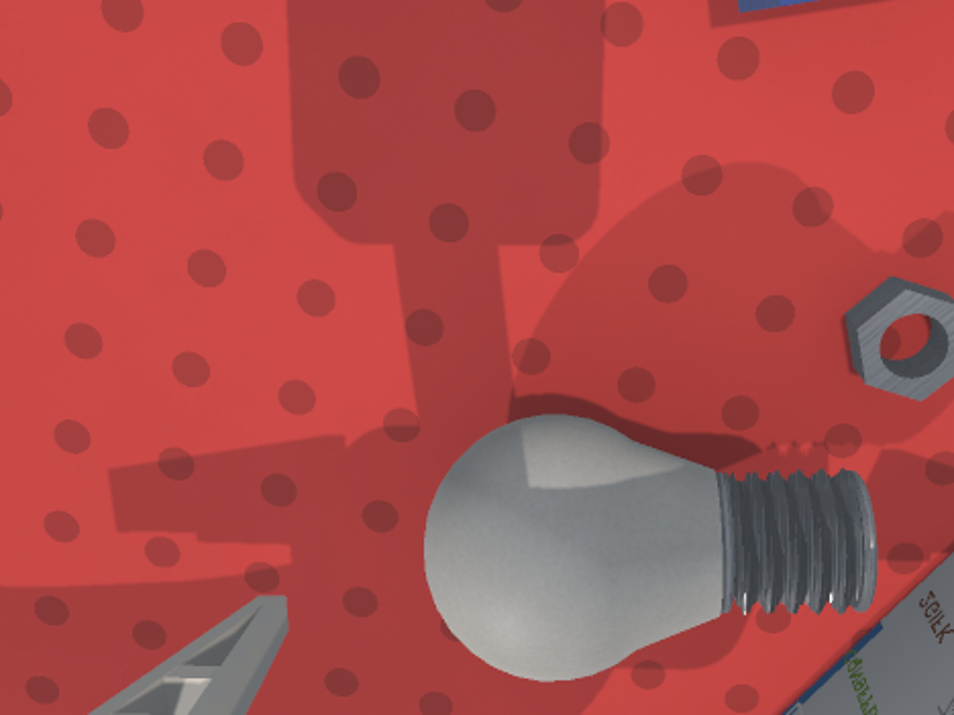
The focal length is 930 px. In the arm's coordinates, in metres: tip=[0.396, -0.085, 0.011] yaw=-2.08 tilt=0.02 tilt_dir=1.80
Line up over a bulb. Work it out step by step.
Bulb: at (628, 546)
Where the gripper would land: (661, 393)
Gap right in the picture ≈ -0.006 m
Gap up in the picture ≈ -0.010 m
Picture right, in the arm's axes = (cos(yaw), sin(yaw)) = (cos(-2.08), sin(-2.08)) = (-0.487, -0.873)
Picture up, in the arm's axes = (-sin(yaw), cos(yaw)) = (0.873, -0.487)
Move = gap right * picture right + gap up * picture up = -0.006 * (-0.487, -0.873) + (-0.010) * (0.873, -0.487) = (-0.006, 0.010) m
Target = tip + move = (0.396, -0.085) + (-0.006, 0.010) = (0.390, -0.075) m
Distance to move = sqrt((-0.006)^2 + 0.010^2) = 0.012 m
Already lined up (within 0.02 m)? 0.012 < 0.02, so yes
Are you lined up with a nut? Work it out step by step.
Nut: at (928, 359)
Where the gripper would land: (661, 393)
Gap right in the picture ≈ 0.050 m
Gap up in the picture ≈ 0.011 m
Picture right, in the arm's axes = (cos(yaw), sin(yaw)) = (cos(-2.08), sin(-2.08)) = (-0.487, -0.873)
Picture up, in the arm's axes = (-sin(yaw), cos(yaw)) = (0.873, -0.487)
Move = gap right * picture right + gap up * picture up = 0.050 * (-0.487, -0.873) + 0.011 * (0.873, -0.487) = (-0.015, -0.049) m
Target = tip + move = (0.396, -0.085) + (-0.015, -0.049) = (0.381, -0.134) m
Distance to move = sqrt((-0.015)^2 + (-0.049)^2) = 0.051 m
Lined up (within 0.02 m)? 0.051 >= 0.02, so no
